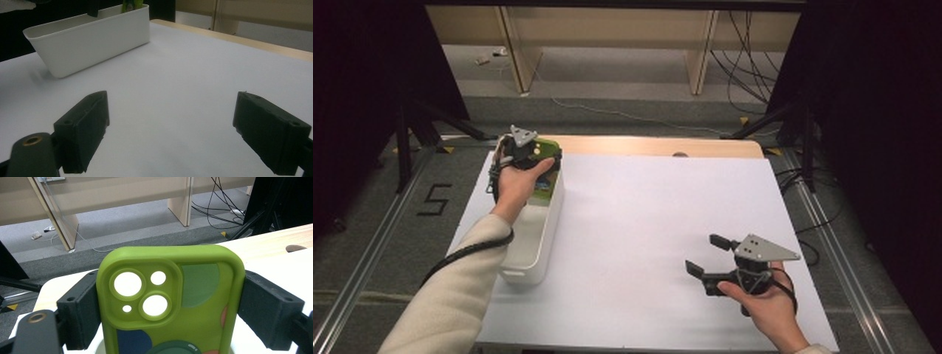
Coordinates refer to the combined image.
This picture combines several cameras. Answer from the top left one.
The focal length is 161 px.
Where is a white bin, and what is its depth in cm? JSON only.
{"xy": [92, 40], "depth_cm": 34.5}
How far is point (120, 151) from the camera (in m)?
0.201
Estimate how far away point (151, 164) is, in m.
0.184
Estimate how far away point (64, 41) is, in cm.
31.2
